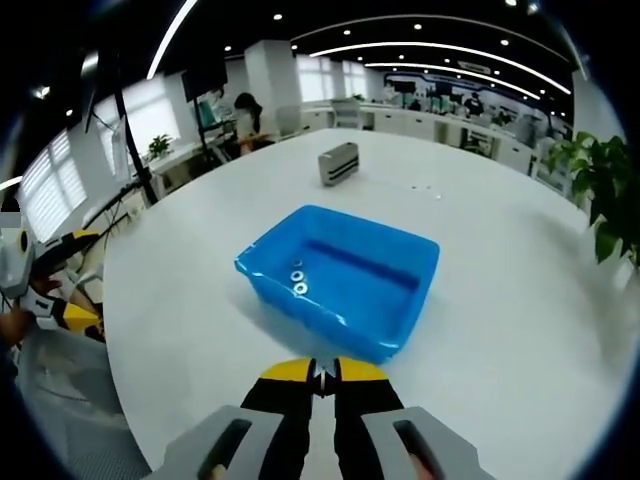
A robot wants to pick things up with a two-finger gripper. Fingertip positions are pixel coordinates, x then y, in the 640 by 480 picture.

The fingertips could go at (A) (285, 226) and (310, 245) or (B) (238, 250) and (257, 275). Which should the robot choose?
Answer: A

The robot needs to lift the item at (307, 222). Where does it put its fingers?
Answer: [[400, 296], [435, 305]]

